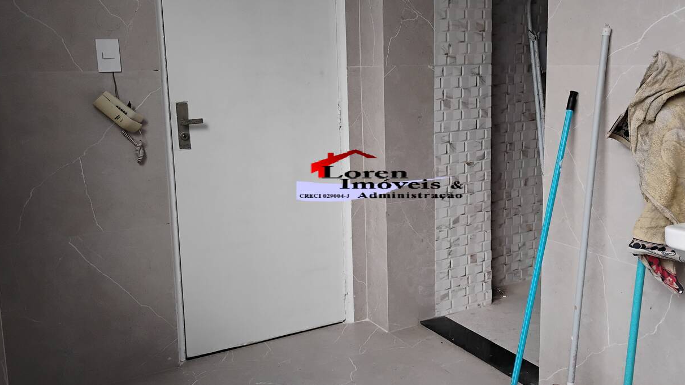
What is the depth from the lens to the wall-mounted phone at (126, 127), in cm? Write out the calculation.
Edge pixels: (98, 96), (146, 157)
Physical span parallel to the image plane ~ 28.7 cm
Span in pixels = sqrt((146 - 98)**2 + (157 - 96)**2) = 78 px
Focal length ~ 660 px
Depth = focal length * physical span / span in pixels = 660 * 28.7 / 78 = 242.8 cm
